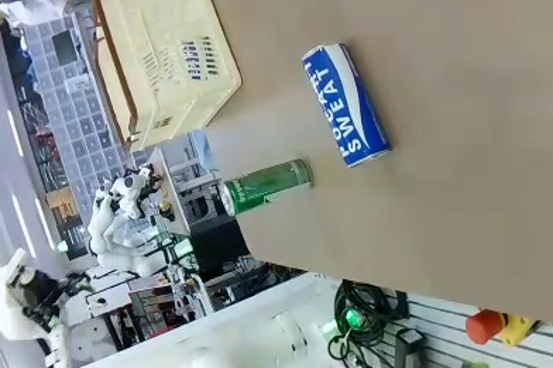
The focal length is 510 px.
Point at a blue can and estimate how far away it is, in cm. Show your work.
Location: (344, 103)
Endpoints: (321, 47), (369, 158)
Size in the image = sqrt((369 - 321)^2 + (158 - 47)^2) = 121 px
Physical size: about 12.7 cm
Depth = focal length * physical size / size in the image = 510 * 12.7 / 121 = 53.5 cm
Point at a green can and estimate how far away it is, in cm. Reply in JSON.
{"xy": [264, 184], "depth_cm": 72.0}
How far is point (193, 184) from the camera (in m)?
3.349
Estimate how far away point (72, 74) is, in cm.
431.5
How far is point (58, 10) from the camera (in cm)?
257.6
